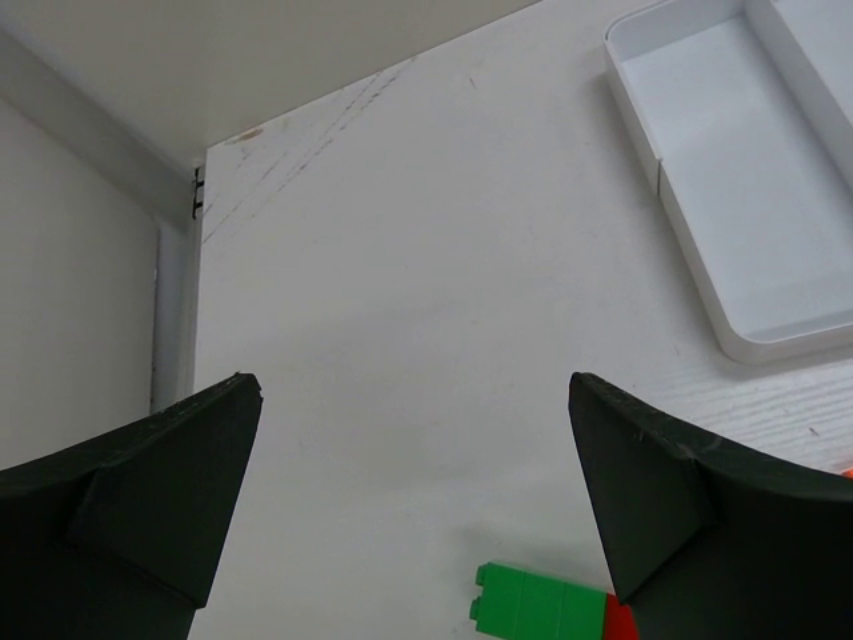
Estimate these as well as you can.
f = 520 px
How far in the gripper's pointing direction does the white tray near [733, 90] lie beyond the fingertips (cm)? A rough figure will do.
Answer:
28 centimeters
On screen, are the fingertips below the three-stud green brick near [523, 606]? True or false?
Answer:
false
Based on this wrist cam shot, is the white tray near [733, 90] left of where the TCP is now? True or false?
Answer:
false
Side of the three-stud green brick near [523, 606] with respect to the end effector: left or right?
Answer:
right
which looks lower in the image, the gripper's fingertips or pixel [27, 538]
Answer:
pixel [27, 538]
